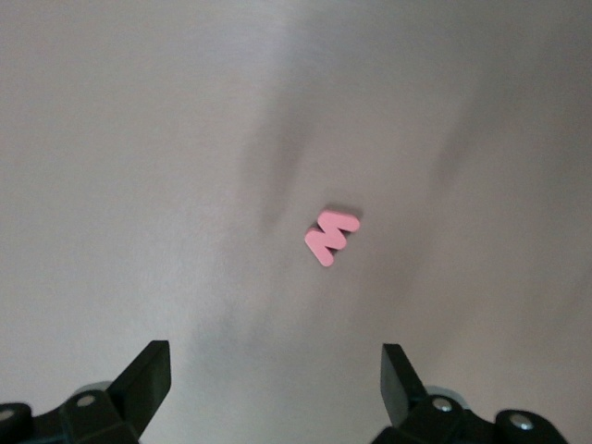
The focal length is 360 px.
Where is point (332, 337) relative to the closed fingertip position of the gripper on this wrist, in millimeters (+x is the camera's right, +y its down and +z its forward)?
(34, 15, 84)

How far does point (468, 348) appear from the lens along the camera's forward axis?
0.249 meters

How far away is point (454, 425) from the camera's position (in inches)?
3.79

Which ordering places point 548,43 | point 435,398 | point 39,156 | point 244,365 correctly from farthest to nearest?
1. point 244,365
2. point 39,156
3. point 548,43
4. point 435,398

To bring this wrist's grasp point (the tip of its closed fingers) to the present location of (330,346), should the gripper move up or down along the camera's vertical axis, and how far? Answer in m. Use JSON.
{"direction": "down", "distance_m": 0.022}

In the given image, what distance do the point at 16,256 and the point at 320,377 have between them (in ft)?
0.731

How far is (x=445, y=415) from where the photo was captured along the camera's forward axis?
9.9 cm

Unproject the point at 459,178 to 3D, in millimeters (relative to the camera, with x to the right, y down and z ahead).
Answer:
(97, -29, 216)

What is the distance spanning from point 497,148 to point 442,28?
75 millimetres

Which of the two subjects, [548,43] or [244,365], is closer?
[548,43]

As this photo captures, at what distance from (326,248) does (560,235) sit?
0.485 ft

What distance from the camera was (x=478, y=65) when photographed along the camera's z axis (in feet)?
0.648

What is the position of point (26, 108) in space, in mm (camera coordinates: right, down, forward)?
(-159, -68, 207)

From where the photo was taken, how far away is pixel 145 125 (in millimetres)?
209

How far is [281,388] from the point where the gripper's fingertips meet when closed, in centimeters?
11.3

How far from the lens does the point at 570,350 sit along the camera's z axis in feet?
0.815

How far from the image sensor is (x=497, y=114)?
8.06 inches

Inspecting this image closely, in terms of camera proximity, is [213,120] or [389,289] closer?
[213,120]

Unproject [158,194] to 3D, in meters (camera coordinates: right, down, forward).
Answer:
(-0.087, -0.019, 0.221)

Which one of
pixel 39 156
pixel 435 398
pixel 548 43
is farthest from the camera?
pixel 39 156

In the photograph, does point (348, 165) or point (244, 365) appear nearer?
point (348, 165)

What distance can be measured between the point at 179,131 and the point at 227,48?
0.054 m

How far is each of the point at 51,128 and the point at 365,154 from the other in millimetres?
187

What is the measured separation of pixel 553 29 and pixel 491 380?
0.227m

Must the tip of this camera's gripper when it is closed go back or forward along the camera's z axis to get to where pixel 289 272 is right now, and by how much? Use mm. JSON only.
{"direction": "forward", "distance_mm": 71}

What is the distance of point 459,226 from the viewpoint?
22.4cm

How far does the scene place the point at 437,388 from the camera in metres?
0.254
